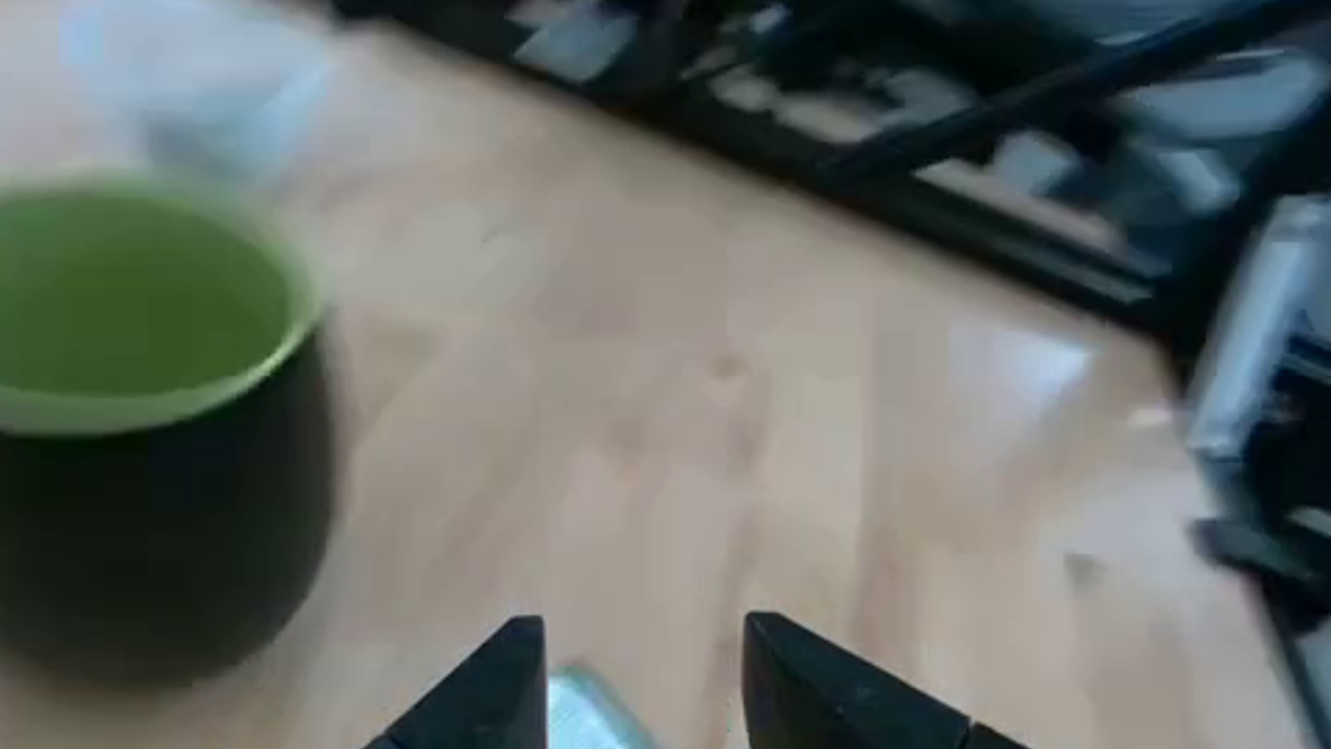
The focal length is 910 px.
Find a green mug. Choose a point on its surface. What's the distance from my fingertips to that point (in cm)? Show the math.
Where the fingertips would meet: pixel (639, 643), depth ≈ 11.0 cm
Green mug: pixel (107, 494), depth ≈ 16.8 cm
Forward = object depth − fingertip depth = 16.8 − 11.0 = 5.8 cm
Right of the fingertips ≈ -9.4 cm
Down from the fingertips ≈ -1.7 cm
Distance = √(forward² + right² + down²) = √(5.8² + (-9.4)² + (-1.7)²) = 11.2 cm
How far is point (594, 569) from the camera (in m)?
0.308
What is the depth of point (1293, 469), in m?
0.572
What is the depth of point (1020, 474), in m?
0.418
